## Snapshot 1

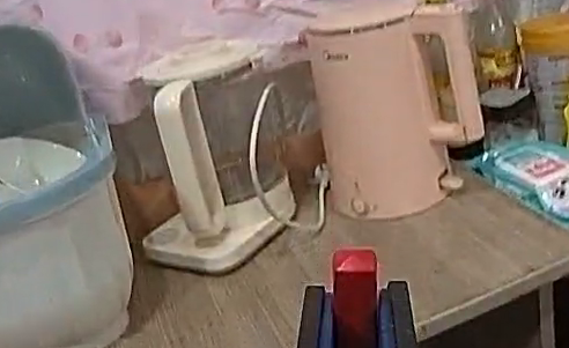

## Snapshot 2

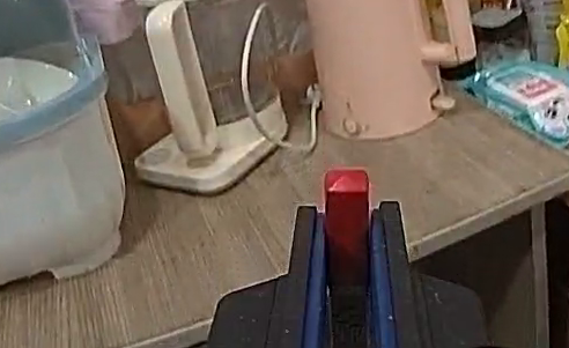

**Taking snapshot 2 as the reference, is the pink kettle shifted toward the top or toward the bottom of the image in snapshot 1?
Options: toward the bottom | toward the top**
toward the bottom

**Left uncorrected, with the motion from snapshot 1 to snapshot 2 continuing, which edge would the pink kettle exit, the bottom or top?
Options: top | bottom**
top

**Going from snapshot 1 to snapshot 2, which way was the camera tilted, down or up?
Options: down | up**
down

